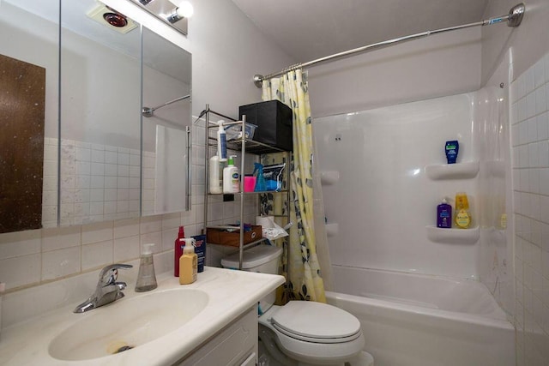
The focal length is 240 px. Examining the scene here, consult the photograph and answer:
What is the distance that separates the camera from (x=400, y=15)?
66.8 inches

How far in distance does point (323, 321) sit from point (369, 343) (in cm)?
45

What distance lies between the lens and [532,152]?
1.03m

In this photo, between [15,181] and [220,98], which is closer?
[15,181]

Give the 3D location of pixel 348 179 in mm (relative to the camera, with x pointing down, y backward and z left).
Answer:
(-32, -2252, -692)

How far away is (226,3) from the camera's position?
150 centimetres

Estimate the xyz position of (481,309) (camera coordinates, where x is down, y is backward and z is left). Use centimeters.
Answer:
(81, -155, -133)

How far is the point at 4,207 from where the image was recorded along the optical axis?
62 centimetres

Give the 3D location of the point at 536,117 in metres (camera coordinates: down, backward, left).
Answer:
(-0.27, -1.00, -1.09)

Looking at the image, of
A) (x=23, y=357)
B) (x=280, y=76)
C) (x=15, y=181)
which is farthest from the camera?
(x=280, y=76)

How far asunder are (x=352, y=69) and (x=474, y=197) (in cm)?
146

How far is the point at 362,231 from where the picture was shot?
7.14 feet

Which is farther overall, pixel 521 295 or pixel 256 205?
pixel 256 205

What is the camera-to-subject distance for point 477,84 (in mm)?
1827

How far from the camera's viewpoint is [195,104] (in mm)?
1269

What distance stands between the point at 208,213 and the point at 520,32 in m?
1.81

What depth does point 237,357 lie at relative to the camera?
2.49 ft

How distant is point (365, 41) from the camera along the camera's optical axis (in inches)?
79.7

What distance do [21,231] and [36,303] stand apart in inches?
8.3

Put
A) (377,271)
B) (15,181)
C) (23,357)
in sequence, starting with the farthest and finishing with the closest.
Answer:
(377,271) > (15,181) > (23,357)

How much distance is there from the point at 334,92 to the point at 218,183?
1665 millimetres

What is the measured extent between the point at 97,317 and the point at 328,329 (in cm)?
94

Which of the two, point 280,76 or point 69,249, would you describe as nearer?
point 69,249
